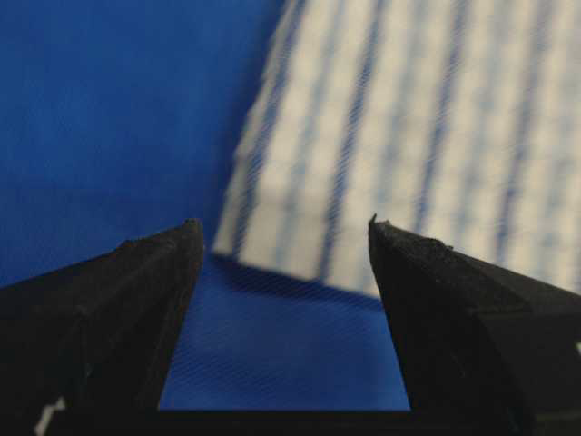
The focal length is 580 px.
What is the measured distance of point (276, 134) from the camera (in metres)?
0.171

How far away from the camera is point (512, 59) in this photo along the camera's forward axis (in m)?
0.181

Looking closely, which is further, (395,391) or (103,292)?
(395,391)

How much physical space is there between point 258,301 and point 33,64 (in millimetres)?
99

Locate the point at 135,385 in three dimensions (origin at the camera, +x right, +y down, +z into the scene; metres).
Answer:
(-0.031, 0.037, 0.125)

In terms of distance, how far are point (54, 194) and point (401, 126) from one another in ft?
0.345

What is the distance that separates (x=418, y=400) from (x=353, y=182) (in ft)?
0.222

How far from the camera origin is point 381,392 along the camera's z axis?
0.171 meters

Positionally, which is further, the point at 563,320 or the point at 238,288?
the point at 238,288

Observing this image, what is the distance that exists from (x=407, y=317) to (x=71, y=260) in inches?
3.77

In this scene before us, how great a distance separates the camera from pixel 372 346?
172 mm

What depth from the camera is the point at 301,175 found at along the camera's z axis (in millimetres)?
170

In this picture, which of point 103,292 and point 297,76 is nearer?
point 103,292

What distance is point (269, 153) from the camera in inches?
6.70

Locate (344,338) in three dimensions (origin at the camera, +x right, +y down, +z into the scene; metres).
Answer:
(0.019, 0.037, 0.171)

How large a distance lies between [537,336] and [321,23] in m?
0.120

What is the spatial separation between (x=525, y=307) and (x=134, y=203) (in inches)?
4.44

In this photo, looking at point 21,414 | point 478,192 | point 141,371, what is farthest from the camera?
point 478,192

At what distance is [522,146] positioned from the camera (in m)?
0.179

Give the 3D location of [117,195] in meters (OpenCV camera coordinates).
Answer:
(-0.048, -0.005, 0.170)

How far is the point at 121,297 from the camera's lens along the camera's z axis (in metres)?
0.110

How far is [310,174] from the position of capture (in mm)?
171

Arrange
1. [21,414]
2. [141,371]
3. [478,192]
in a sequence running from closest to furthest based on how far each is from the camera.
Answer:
[21,414], [141,371], [478,192]
